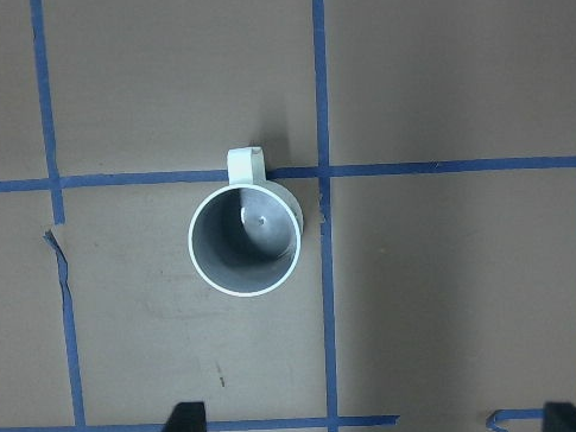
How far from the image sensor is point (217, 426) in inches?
20.87

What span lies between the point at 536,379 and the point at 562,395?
31 mm

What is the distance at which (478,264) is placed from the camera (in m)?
0.490

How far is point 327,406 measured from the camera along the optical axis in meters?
0.520

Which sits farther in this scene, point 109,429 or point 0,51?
point 109,429

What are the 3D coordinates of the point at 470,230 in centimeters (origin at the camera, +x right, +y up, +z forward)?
(16.5, -1.3, 48.6)

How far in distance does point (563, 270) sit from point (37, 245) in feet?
1.570

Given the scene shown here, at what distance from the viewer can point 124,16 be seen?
1.576ft

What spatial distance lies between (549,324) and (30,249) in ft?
1.575

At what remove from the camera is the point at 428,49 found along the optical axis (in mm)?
466

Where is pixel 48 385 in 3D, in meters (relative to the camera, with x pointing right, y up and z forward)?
(-0.225, -0.160, 0.535)

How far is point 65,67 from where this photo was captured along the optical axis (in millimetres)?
490

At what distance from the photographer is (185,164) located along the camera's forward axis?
0.496 metres

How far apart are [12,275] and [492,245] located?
1.437 ft

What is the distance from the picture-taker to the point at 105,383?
53.1 cm

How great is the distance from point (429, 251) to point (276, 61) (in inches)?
8.50

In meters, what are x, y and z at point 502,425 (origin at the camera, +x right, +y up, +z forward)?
(0.205, -0.200, 0.510)

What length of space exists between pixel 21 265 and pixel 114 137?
14.7 centimetres

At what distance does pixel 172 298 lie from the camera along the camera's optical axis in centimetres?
51.5

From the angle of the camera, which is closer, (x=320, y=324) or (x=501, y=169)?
(x=501, y=169)

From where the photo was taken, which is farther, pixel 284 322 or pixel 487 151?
pixel 284 322
